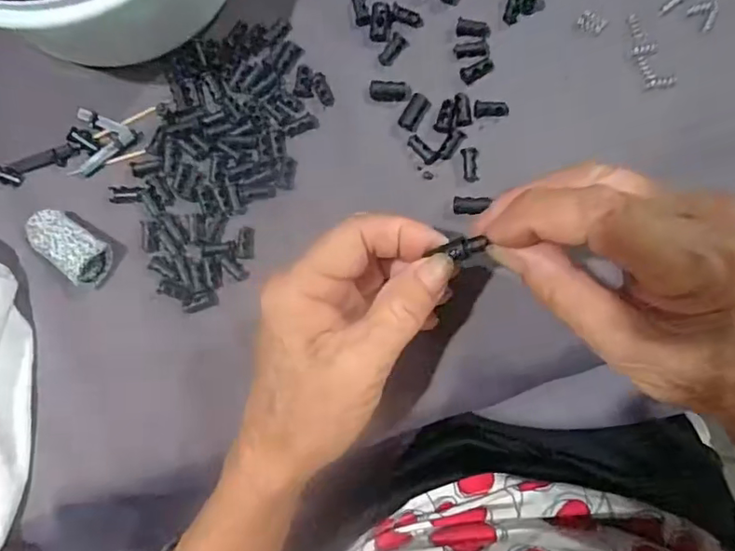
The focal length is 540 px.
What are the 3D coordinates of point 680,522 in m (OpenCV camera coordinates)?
(0.185, 0.146, 0.322)

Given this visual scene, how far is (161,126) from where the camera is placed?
0.936 ft

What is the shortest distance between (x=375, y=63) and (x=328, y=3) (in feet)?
0.138

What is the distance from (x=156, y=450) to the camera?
0.280 meters

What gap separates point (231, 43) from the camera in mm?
286

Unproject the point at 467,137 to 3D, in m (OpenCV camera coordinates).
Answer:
(0.052, -0.073, 0.283)

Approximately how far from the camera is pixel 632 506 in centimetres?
31.9

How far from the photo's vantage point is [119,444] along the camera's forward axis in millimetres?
282

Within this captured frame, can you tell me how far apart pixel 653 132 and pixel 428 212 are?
11.9 centimetres

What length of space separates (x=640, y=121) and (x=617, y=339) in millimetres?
138

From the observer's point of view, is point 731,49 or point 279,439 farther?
point 731,49

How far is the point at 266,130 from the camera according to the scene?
0.283 metres

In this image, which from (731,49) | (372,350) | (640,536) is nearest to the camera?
(372,350)

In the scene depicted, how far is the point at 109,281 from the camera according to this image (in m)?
0.286

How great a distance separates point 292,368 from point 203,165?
0.135m

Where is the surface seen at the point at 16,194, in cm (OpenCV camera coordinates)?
(-19.2, -4.4, 29.0)

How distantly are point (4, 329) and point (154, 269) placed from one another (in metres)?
0.081

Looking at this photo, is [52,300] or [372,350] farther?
[52,300]

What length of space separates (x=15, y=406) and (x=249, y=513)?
0.497 feet

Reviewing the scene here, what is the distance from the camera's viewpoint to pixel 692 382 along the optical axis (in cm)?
18.8

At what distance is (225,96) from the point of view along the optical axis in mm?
285

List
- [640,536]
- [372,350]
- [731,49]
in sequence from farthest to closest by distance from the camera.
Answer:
[640,536] > [731,49] > [372,350]

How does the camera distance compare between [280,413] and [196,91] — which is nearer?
[280,413]
